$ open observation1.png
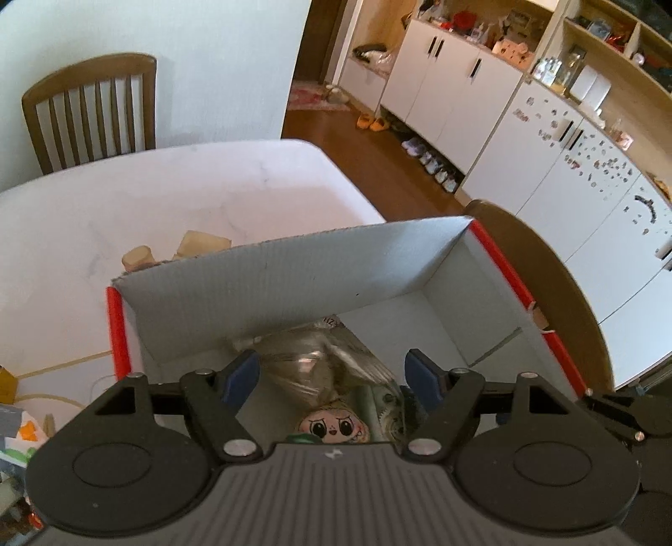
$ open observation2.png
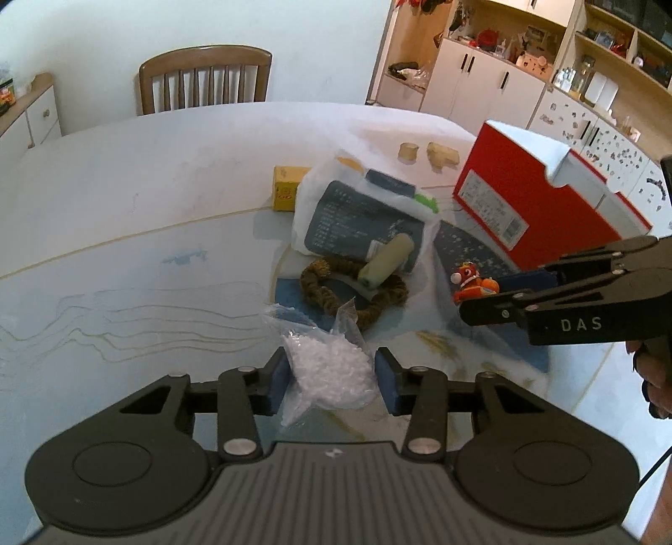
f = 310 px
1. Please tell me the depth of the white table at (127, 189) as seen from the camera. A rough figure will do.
10 inches
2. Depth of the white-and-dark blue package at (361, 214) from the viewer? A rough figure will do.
9 inches
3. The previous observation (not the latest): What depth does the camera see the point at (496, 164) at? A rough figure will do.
62 inches
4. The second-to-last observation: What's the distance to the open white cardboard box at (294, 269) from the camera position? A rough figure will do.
8 inches
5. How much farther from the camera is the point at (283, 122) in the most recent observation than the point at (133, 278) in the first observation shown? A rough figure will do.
11 inches
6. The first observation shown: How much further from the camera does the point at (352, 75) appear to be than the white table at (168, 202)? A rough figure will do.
81 inches
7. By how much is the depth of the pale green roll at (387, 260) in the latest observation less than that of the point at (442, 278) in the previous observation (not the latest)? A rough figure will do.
3 inches
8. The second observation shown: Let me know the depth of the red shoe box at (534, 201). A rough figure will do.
10 inches
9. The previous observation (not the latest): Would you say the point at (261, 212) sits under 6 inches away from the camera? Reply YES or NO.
NO
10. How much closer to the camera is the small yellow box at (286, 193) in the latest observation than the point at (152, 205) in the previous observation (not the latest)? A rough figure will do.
2 inches
